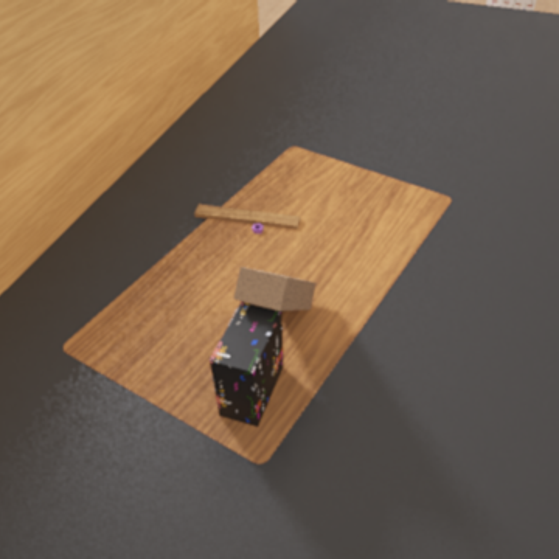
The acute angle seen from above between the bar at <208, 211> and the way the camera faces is 76°.
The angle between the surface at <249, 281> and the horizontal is 44°.
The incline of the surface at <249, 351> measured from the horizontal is 0°.
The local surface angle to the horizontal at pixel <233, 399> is 90°.
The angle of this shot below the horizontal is 44°.
